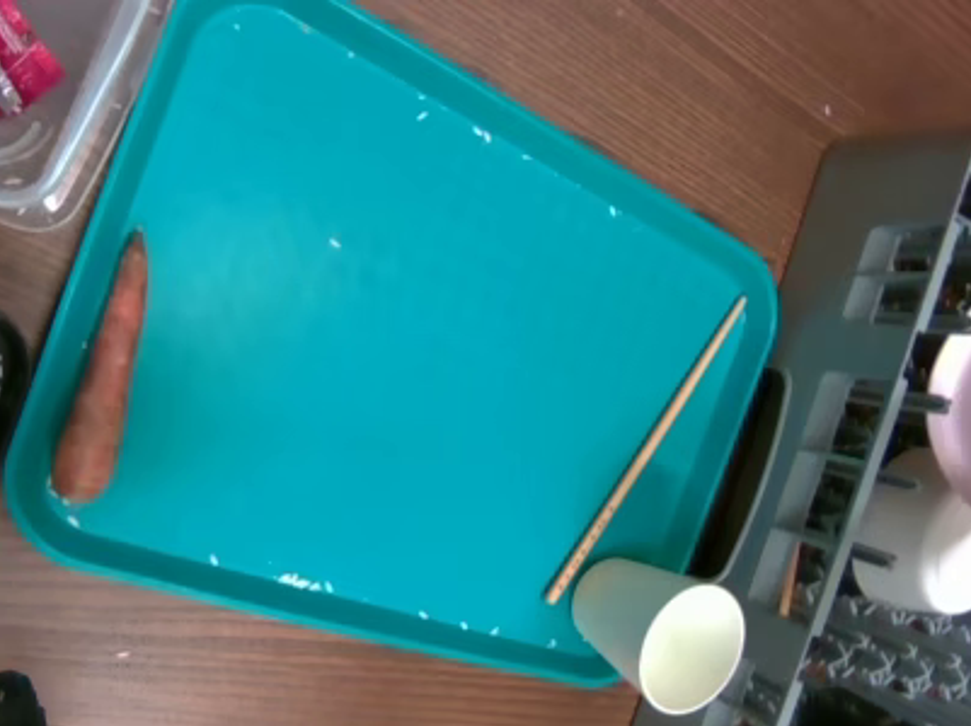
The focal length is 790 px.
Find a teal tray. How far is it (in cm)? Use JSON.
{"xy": [444, 298], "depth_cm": 44.0}
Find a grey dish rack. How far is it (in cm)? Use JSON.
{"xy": [938, 209], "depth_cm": 45.9}
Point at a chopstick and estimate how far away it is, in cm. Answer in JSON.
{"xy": [722, 335], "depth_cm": 52.0}
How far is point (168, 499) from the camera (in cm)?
39.7
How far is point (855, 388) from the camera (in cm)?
47.7
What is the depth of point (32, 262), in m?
0.357
